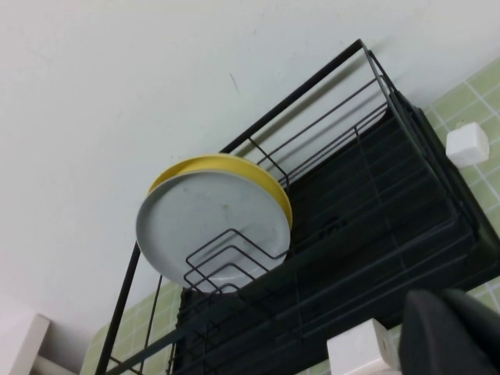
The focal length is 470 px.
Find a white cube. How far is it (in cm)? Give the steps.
Pixel: (467, 144)
Edge pixels: (446, 152), (487, 138)
Size in the image = √((487 − 446)² + (152 − 138)²) = 43 px
Physical size ≈ 4.5 cm
Distance from the camera = focal length × physical size / size in the image = 470 × 4.5 / 43 = 49.2 cm
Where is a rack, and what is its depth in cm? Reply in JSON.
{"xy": [391, 223], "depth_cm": 52.5}
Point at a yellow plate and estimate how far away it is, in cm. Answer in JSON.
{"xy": [217, 162], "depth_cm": 56.5}
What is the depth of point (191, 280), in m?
0.646
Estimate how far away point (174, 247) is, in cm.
62.6
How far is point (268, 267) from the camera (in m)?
0.621
